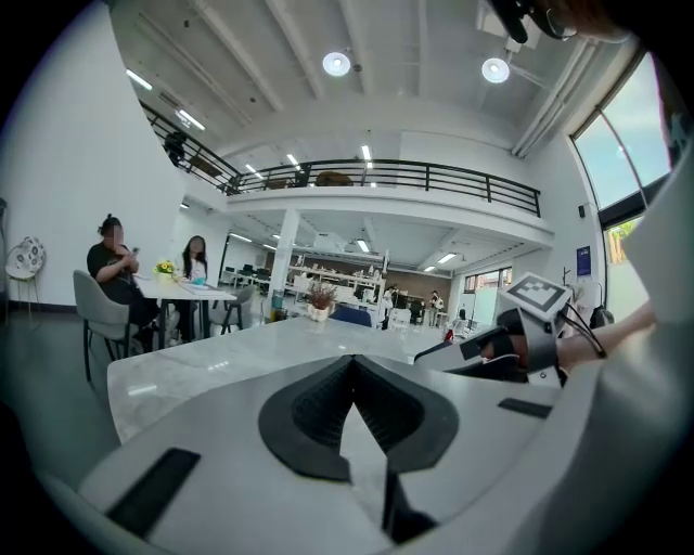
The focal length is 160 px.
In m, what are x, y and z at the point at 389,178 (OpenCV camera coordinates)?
(0.905, -2.160, 3.285)

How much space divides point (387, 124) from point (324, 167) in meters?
2.043

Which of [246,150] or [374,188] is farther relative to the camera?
[246,150]

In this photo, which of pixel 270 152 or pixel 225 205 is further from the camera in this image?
pixel 270 152

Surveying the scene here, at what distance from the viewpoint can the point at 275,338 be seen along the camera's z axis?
0.642 metres

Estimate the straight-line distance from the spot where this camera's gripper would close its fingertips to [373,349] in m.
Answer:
0.697

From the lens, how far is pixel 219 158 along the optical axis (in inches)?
126.65

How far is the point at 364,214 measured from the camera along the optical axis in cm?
294.6

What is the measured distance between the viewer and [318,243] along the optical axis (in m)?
3.057

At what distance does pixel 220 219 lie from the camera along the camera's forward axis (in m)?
4.591

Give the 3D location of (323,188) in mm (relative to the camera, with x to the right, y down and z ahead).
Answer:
(-493, -1720, 2987)

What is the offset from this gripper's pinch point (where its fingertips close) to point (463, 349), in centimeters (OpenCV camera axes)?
(11.0, 2.3, 3.1)

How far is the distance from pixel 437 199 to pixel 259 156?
7.197 m

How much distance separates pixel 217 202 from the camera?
3.502 m

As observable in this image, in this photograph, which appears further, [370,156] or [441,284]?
[441,284]

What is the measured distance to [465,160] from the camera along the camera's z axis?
2.750 m

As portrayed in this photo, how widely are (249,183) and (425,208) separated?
472.0 cm

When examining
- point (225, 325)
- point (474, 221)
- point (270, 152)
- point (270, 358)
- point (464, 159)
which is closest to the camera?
point (270, 358)

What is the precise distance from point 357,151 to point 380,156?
811 mm

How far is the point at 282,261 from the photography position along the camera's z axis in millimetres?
3142

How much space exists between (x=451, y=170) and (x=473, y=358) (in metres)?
3.958

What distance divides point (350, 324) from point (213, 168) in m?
5.280

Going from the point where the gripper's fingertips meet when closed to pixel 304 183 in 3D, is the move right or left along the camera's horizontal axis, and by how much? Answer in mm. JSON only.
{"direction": "left", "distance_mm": 1082}

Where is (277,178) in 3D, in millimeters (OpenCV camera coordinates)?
(-1958, -2662, 3908)

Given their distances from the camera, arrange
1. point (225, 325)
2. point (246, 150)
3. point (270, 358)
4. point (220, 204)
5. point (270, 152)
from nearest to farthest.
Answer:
1. point (270, 358)
2. point (225, 325)
3. point (220, 204)
4. point (246, 150)
5. point (270, 152)

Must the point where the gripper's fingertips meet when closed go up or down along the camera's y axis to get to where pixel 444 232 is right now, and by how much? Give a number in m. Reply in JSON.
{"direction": "up", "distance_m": 1.096}

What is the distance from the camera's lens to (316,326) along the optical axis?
37.46 inches
